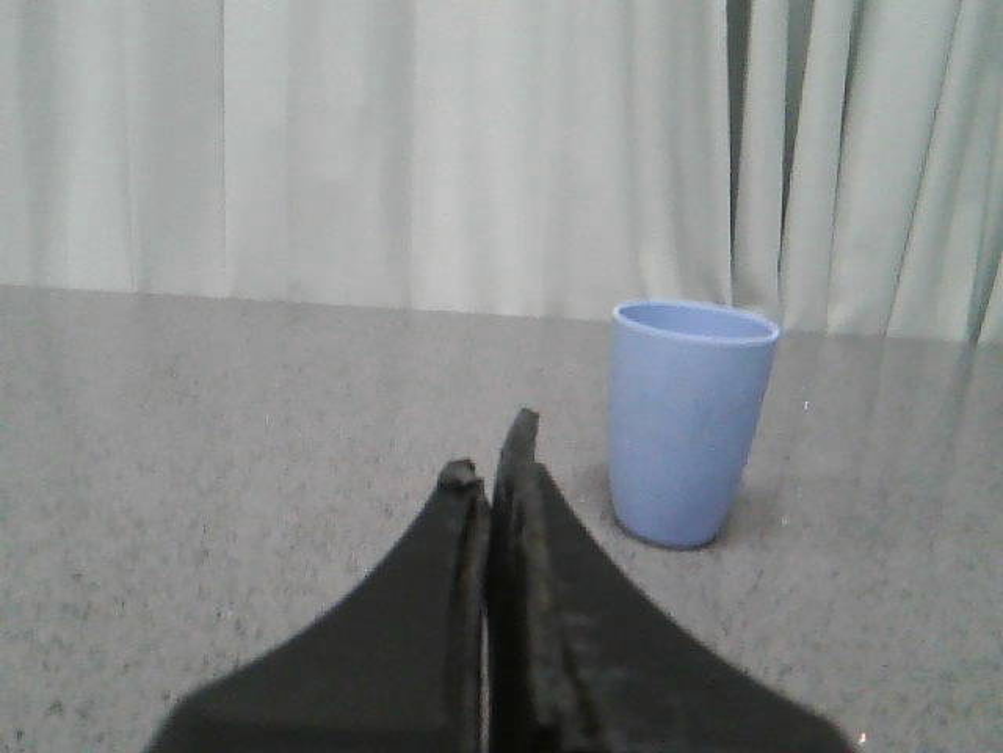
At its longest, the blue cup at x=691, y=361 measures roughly 126 mm.
